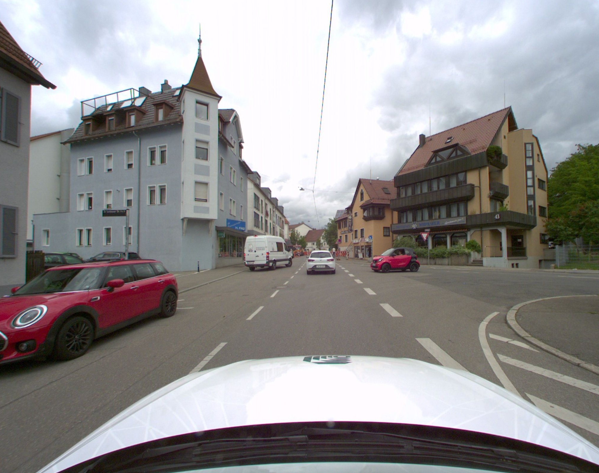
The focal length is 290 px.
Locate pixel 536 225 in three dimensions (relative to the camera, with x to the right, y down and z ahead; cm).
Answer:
(2243, -105, 2554)

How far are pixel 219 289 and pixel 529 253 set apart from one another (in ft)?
93.0

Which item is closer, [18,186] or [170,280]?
[170,280]

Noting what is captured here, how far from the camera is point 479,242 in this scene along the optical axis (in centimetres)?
2483

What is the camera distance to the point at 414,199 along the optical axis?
3017 cm

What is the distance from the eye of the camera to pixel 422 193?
29222 millimetres

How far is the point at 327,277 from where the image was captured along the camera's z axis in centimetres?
1488

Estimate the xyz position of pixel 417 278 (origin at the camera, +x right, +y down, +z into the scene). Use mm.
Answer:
(5758, 2006, 13566)

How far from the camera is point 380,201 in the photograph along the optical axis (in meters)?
38.9

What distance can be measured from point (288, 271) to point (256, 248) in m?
3.14

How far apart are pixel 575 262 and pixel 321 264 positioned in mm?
17690

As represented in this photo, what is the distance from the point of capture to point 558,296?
24.5 ft

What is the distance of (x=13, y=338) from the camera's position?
4.07m

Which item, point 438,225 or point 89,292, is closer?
point 89,292

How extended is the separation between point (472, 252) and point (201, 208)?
2118 cm

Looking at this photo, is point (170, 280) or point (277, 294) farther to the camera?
point (277, 294)

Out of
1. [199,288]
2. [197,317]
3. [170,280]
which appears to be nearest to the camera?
[197,317]

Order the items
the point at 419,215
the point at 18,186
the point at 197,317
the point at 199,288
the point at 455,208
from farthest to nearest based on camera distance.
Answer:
the point at 419,215 → the point at 455,208 → the point at 199,288 → the point at 18,186 → the point at 197,317

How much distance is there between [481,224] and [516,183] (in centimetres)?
695

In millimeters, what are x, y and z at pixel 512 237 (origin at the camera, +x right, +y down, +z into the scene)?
(20932, 90, 26646)

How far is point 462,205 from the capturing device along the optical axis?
2667 centimetres

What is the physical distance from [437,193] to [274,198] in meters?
42.4

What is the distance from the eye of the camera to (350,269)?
20.9 m
